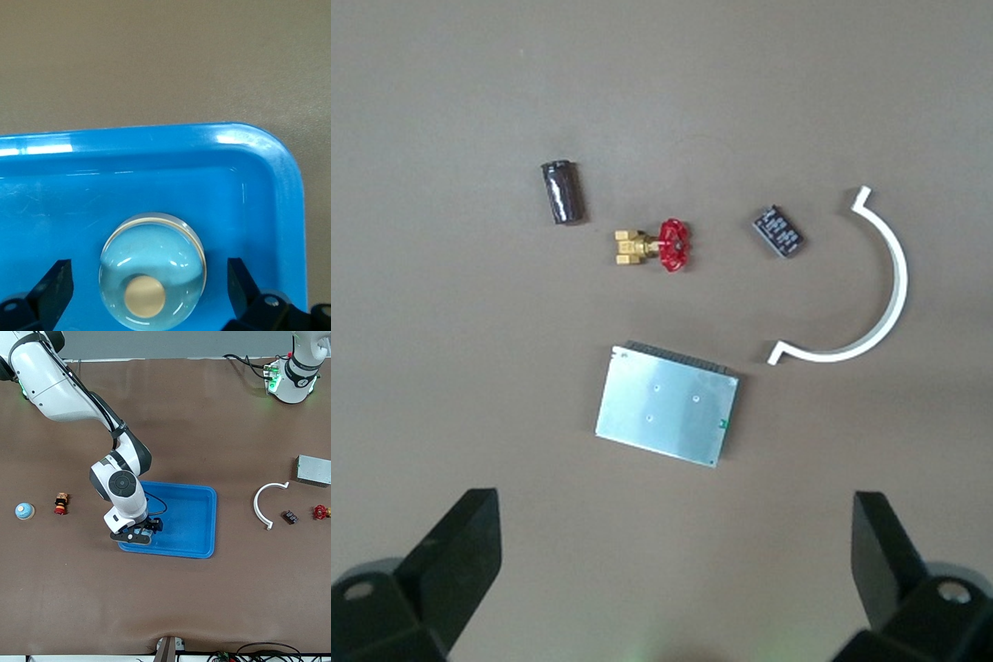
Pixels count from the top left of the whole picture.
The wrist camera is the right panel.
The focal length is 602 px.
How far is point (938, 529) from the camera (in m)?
0.63
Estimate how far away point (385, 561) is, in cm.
70.3
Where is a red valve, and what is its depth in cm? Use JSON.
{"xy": [666, 248], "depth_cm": 58.0}
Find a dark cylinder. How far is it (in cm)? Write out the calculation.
Location: (562, 190)
Opposite edges: (557, 161), (572, 225)
Apparent size = √((572 − 557)² + (225 − 161)²) = 66 px
Actual size ≈ 6.4 cm
Distance = focal length × actual size / apparent size = 602 × 6.4 / 66 = 58.4 cm
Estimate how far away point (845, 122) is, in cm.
58.9
